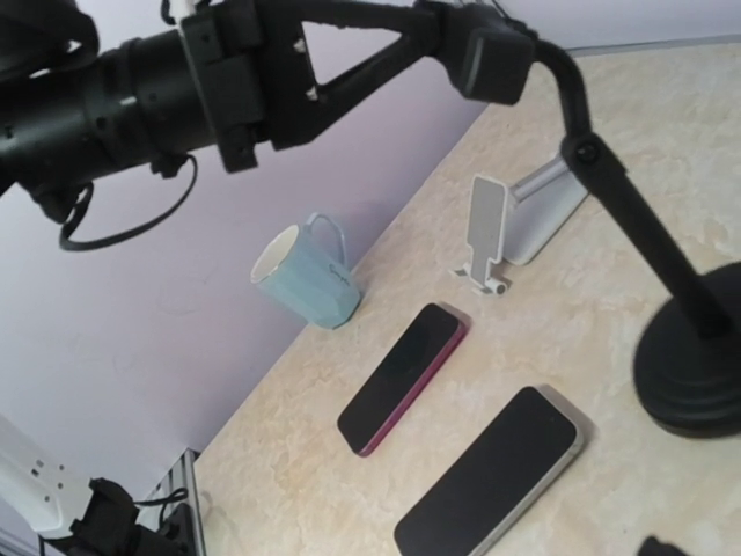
1. A person faces the camera. To push the phone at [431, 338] toward the cup, which way should they slide it, their left or right?
right
2. If the image were rotated 180 degrees, which side of the cup would the phone be on, right or left?
left
